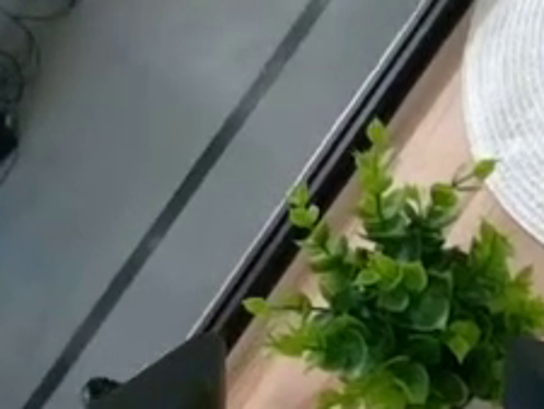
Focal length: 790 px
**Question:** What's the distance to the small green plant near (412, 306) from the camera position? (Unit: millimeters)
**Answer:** roughly 297 mm

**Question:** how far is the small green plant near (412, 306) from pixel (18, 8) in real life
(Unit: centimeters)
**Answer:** roughly 335.0 cm

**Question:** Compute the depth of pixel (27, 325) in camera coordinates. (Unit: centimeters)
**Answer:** roughly 230.9 cm

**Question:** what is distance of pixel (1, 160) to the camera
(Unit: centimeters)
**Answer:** roughly 290.7 cm

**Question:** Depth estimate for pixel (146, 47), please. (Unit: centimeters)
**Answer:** roughly 265.9 cm

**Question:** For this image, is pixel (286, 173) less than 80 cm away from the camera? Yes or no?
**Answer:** no

